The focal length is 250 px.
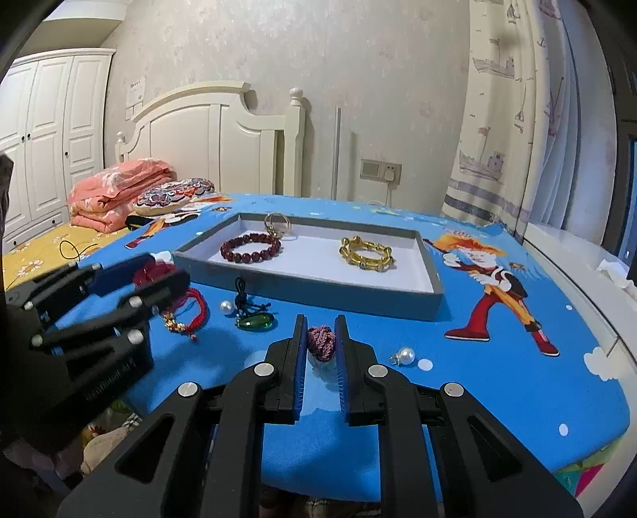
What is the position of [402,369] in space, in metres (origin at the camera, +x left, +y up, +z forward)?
(-0.062, -0.080, 0.166)

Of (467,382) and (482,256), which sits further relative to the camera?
(482,256)

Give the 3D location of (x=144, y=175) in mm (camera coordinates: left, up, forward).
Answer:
(939, 468, 1003)

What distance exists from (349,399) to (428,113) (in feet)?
3.581

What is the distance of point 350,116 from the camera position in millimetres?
911

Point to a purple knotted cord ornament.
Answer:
(321, 339)

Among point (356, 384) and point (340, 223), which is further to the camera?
point (340, 223)

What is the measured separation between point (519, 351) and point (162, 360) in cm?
32.0

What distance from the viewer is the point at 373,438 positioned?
0.118 metres

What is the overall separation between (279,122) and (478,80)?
0.828m

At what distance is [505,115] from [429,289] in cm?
69.8

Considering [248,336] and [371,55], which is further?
[371,55]

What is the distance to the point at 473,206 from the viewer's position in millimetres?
632

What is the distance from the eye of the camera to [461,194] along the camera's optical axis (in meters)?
0.657

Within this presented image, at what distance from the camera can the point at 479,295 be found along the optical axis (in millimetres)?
256

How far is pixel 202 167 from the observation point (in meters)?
1.157

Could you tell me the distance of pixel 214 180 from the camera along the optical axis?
1169 millimetres

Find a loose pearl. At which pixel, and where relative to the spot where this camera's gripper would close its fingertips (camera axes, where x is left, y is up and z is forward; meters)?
(405, 354), offset (-0.062, -0.031, 0.038)

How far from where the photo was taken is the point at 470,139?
1.974 feet
